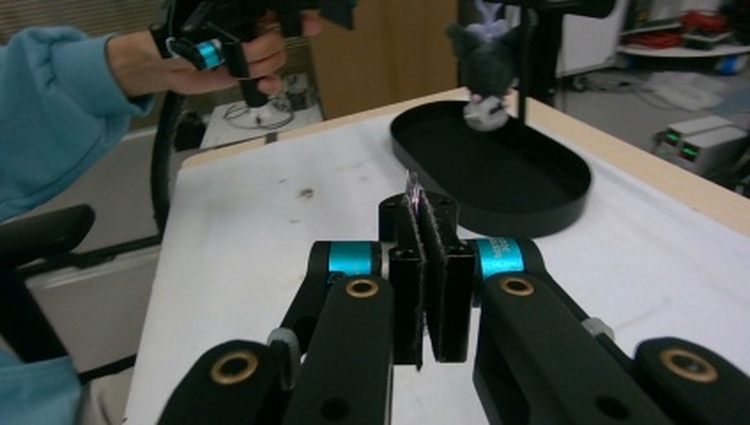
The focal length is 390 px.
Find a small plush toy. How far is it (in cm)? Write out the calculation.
Pixel: (485, 45)
Endpoints: (460, 70), (517, 58)
Size in the image = sqrt((517 - 460)**2 + (70 - 58)**2) = 58 px
True size ~ 6.2 cm
Distance from the camera = focal length * true size / size in the image = 390 * 6.2 / 58 = 41.7 cm
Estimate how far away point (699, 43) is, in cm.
216.4
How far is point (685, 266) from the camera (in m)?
0.307
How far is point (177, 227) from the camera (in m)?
0.452
